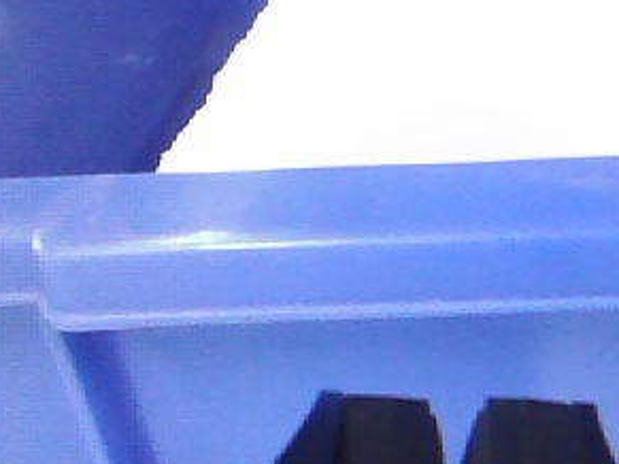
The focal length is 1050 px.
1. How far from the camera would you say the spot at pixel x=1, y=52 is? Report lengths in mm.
I'd estimate 361 millimetres.
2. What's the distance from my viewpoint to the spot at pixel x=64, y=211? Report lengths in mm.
Roughly 167 millimetres from the viewpoint.
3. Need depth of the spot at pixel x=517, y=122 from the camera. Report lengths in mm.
It's about 364 millimetres away.
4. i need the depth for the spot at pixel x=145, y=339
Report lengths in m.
I'd estimate 0.190 metres.
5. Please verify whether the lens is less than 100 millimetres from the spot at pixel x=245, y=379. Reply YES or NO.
NO.
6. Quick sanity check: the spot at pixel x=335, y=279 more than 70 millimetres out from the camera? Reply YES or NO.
YES.
